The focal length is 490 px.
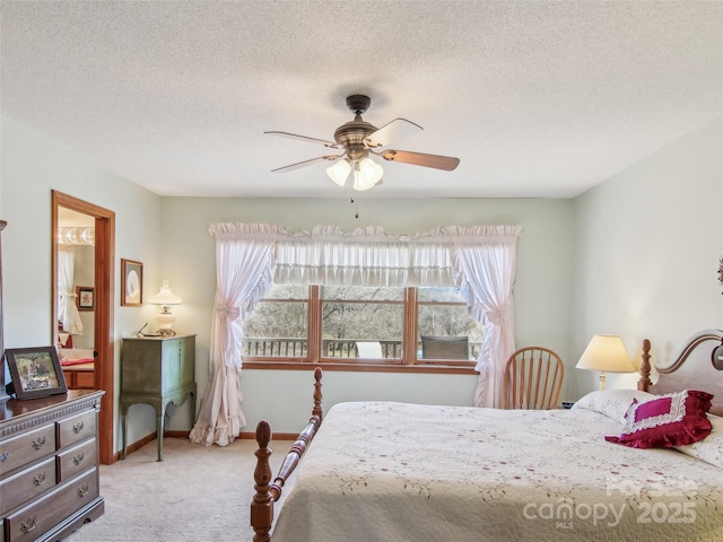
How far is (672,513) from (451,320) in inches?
127

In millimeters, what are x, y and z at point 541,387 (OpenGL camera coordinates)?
(1753, -1137, -4793)

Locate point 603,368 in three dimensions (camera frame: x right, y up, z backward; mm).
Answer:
(1781, -718, -3621)

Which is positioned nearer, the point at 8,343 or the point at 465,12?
the point at 465,12

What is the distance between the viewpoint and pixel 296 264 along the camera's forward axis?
5.11 m

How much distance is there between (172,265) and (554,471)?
4.24 m

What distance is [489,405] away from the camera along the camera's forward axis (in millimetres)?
4840

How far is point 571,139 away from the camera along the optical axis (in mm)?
3232

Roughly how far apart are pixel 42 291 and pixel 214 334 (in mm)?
1949

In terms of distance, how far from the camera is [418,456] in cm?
245

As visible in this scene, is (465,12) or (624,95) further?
(624,95)

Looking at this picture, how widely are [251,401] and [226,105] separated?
3295 mm

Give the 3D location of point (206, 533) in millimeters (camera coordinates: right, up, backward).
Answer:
(-961, -1625, -3049)

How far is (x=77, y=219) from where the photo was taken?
549cm

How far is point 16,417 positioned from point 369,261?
3.28 m

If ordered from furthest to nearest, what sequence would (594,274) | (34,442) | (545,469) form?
1. (594,274)
2. (34,442)
3. (545,469)

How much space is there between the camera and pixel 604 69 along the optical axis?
89.0 inches

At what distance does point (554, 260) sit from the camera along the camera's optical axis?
5.05 metres

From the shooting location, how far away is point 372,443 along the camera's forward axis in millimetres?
2662

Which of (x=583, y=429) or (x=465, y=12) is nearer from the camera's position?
(x=465, y=12)

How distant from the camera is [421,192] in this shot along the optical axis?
16.0 ft

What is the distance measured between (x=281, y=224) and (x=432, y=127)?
8.35 feet

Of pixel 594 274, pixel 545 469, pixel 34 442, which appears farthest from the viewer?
pixel 594 274
